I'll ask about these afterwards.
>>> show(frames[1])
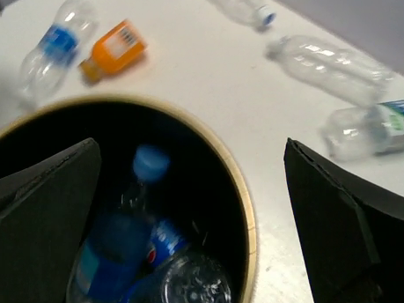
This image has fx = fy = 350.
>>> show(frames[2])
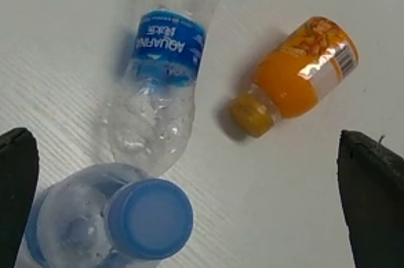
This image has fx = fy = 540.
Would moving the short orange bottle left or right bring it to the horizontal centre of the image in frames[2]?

Left

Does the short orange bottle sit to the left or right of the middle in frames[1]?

Left

